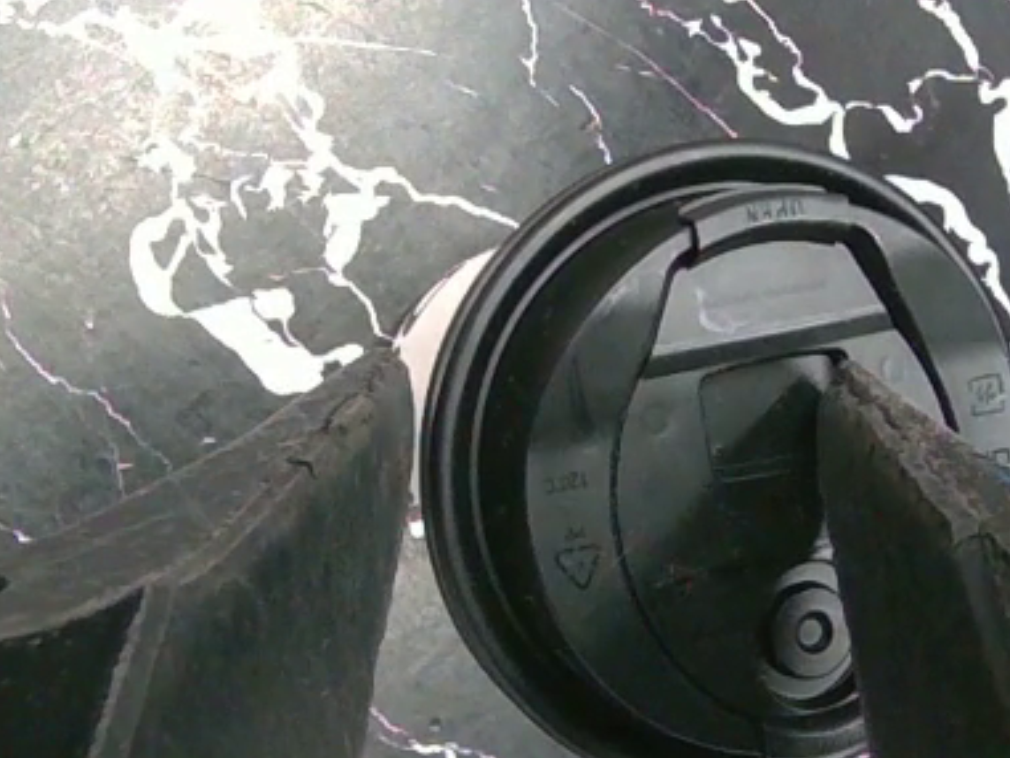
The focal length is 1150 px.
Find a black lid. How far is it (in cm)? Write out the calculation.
Location: (730, 269)
Opposite edges: (544, 725), (863, 174)
Span in the image = sqrt((863 - 544)^2 + (725 - 174)^2) = 637 px
Actual span ≈ 8.5 cm
Depth = focal length * actual span / span in the image = 1150 * 8.5 / 637 = 15.3 cm
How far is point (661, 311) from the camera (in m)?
0.141
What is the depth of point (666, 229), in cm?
14.4
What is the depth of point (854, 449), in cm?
12.3
